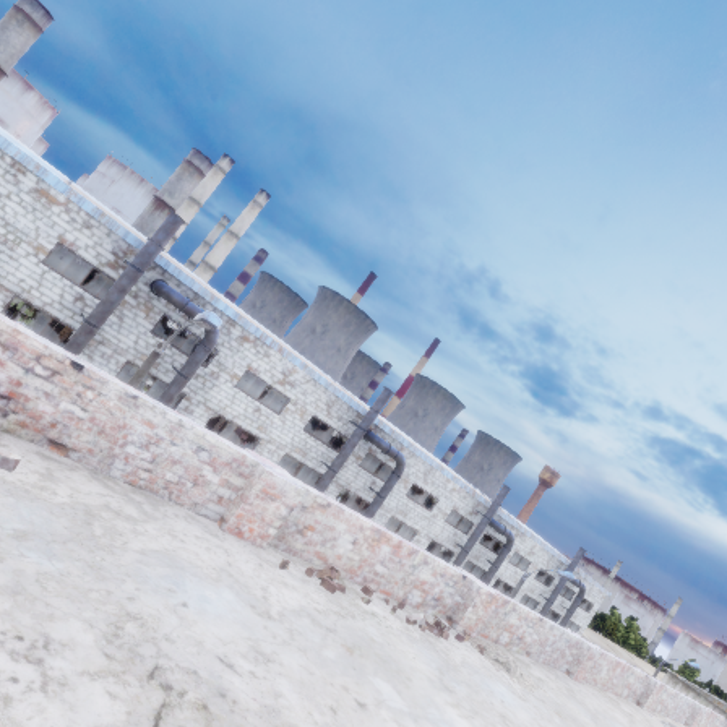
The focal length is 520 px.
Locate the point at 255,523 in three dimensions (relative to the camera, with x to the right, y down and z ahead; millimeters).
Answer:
(-1176, 1803, 5818)

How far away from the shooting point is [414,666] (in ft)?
17.4

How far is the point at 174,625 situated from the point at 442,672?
362cm

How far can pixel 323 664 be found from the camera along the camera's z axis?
13.4 ft

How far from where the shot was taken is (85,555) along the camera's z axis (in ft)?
11.7

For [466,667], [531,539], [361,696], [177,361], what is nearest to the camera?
[361,696]

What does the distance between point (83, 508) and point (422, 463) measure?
2995 centimetres

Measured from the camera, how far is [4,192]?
67.3 feet

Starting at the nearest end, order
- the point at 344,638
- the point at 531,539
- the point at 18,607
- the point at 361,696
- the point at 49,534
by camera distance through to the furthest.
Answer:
1. the point at 18,607
2. the point at 49,534
3. the point at 361,696
4. the point at 344,638
5. the point at 531,539

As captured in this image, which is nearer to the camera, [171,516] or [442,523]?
[171,516]

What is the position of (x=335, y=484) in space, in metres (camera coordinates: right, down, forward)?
(-1.52, 7.14, 30.11)

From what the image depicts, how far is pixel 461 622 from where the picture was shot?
798 cm

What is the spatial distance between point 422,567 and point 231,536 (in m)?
3.20

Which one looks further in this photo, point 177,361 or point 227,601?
point 177,361

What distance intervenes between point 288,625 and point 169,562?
1129 mm

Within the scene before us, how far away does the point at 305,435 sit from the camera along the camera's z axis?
28502 millimetres

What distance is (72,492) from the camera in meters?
4.36

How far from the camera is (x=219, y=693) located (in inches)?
117

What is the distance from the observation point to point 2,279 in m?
21.0

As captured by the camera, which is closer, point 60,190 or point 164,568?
point 164,568

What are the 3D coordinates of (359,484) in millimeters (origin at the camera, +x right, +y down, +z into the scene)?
(-109, 7364, 30947)

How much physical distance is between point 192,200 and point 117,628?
280ft

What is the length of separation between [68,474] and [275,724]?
2.84 metres
